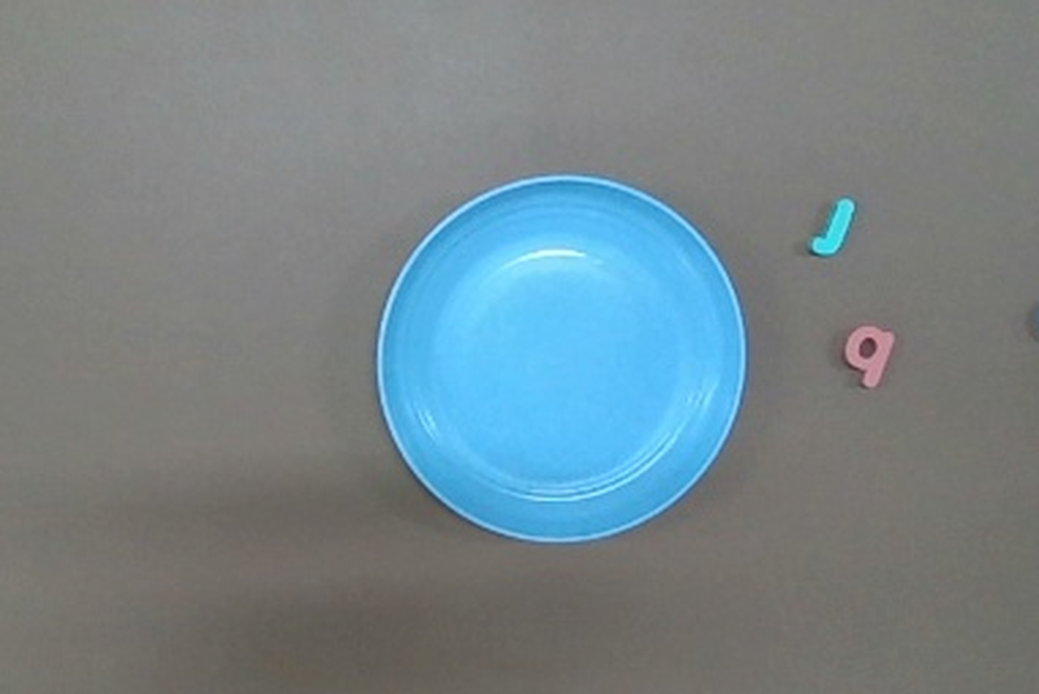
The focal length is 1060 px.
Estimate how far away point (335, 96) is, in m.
0.569
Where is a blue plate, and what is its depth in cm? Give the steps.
Position in the image: (561, 344)
Opposite edges: (379, 359), (743, 359)
Span in the image = 743 − 379 = 364 px
Real span ≈ 19.6 cm
Depth = focal length × real span ÷ span in the image = 1060 × 19.6 ÷ 364 = 57.1 cm
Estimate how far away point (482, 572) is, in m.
0.605
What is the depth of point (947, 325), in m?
0.590
